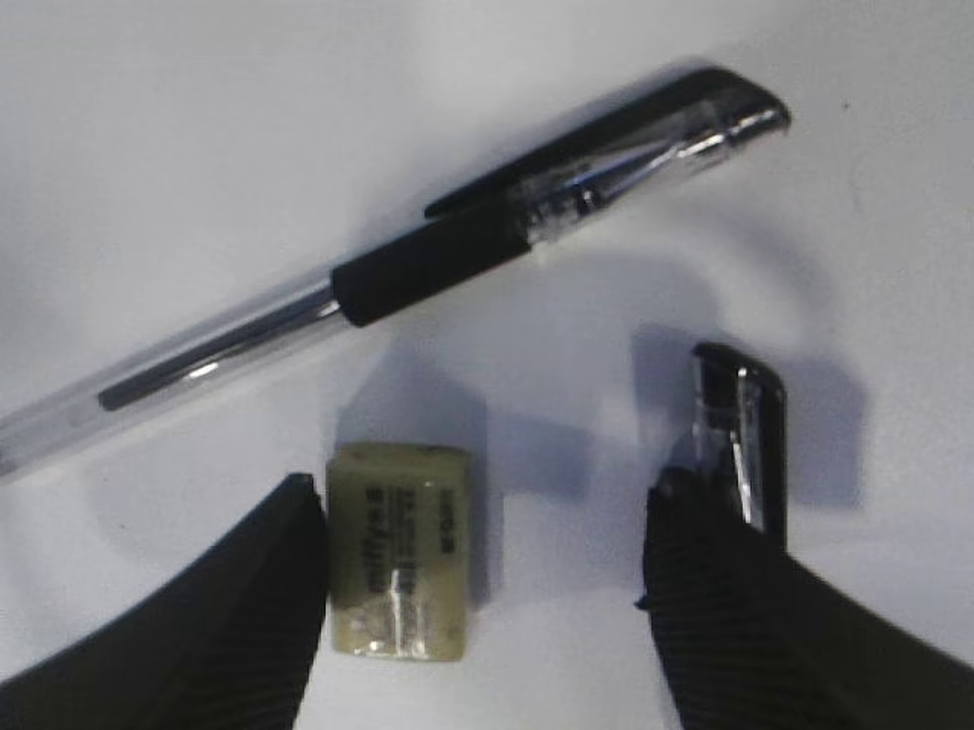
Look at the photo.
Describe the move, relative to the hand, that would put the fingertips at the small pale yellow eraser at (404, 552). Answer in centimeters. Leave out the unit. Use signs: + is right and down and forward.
-1.2, +0.6, -0.7
